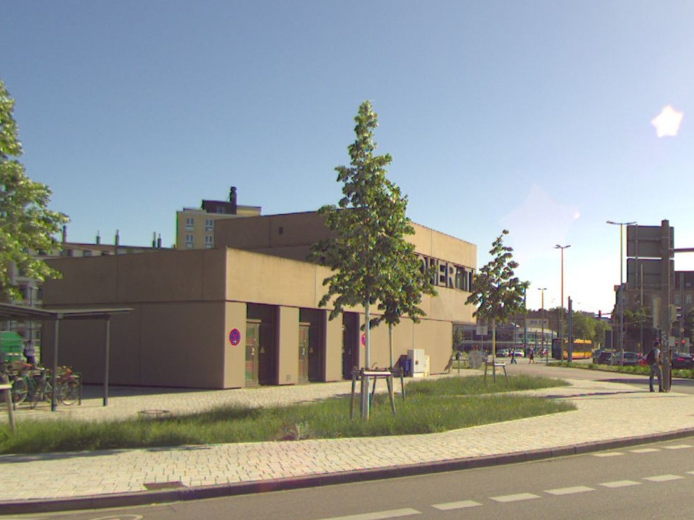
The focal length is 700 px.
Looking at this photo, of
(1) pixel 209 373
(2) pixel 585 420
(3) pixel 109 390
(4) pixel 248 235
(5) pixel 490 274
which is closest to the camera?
(2) pixel 585 420

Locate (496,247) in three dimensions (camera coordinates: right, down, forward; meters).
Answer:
(5.70, -0.45, 26.36)

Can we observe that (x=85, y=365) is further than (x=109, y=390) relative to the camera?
Yes

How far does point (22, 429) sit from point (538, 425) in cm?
834

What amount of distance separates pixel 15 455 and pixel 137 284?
1650 centimetres

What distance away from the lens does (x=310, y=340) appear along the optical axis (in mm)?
28701

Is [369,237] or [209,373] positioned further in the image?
[209,373]

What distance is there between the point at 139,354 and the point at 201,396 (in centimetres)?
616

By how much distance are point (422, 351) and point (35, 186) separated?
82.4 ft

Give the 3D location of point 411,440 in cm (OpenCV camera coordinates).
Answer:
(95, 254, 1009)

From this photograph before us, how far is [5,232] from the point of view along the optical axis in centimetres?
1163

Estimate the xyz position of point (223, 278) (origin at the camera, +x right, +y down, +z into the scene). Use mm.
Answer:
(-4022, 614, 24029)

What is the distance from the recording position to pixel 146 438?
1125 centimetres

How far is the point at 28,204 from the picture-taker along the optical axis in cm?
1238

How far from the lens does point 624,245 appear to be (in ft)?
83.3

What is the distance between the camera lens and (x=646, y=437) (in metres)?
10.2

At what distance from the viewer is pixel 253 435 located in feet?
37.8

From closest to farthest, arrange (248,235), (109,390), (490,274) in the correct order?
(109,390) < (490,274) < (248,235)

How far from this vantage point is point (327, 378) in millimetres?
27012

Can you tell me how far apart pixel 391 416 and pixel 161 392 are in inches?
438

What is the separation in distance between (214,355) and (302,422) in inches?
492

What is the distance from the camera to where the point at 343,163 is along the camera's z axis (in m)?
14.1

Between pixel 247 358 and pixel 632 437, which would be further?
pixel 247 358
